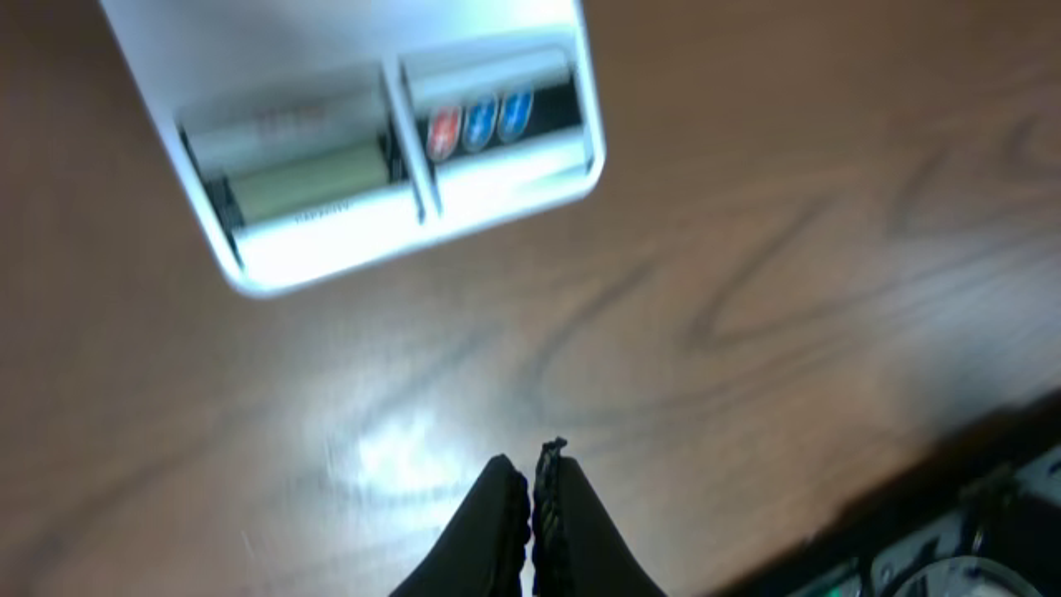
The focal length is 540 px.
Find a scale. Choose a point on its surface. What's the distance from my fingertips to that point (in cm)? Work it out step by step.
Where the fingertips would meet: pixel (530, 490), depth ~ 9.5 cm
Scale: pixel (377, 125), depth ~ 18.9 cm
Ahead = object depth - fingertip depth = 18.9 - 9.5 = 9.4 cm
Right of the fingertips ~ -5.5 cm
Down from the fingertips ~ -9.5 cm
Straight-line distance = sqrt(ahead**2 + right**2 + down**2) = sqrt(9.4**2 + (-5.5)**2 + (-9.5)**2) = 14.5 cm
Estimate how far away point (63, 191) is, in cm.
18.0
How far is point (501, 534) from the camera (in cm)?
7.1
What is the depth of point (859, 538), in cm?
32.3
